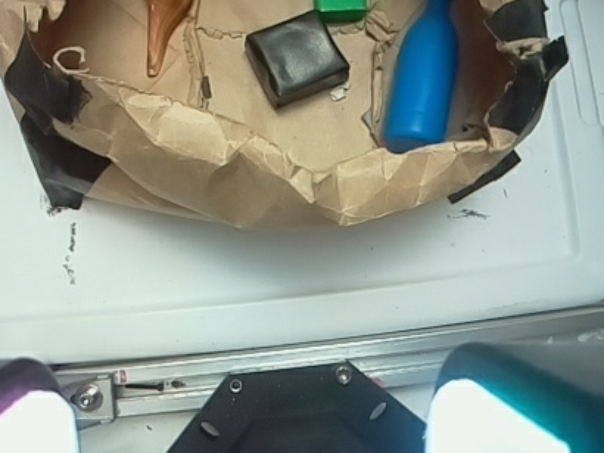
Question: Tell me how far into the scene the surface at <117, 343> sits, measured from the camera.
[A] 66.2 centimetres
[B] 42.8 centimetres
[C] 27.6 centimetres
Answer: C

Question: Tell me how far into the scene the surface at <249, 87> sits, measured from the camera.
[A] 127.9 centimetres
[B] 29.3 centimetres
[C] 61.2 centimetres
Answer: B

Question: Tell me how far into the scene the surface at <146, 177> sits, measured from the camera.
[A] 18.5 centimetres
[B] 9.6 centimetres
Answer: A

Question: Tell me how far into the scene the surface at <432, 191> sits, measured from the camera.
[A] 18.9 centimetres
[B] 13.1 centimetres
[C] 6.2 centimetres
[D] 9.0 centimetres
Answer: A

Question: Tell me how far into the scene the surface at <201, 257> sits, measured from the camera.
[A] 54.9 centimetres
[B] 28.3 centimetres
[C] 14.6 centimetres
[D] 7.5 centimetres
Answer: B

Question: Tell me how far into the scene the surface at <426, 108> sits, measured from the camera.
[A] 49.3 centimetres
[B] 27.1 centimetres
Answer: B

